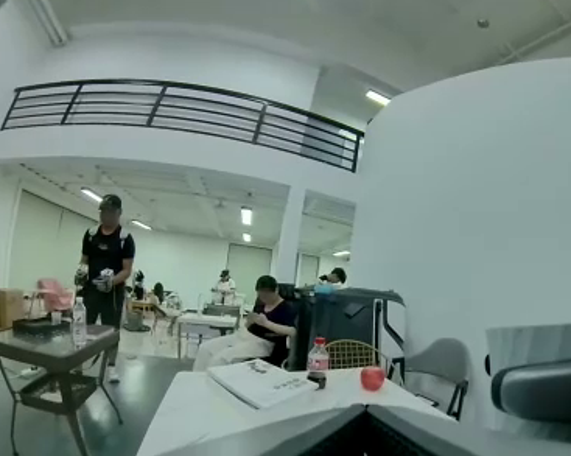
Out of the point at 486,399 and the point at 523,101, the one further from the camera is the point at 523,101.
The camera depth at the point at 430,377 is 4.1 feet.
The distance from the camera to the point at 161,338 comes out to 13.2 feet.
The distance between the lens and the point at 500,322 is 2.8 feet.
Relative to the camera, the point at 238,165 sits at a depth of 10.5 feet.
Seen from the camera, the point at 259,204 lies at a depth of 15.1 feet.
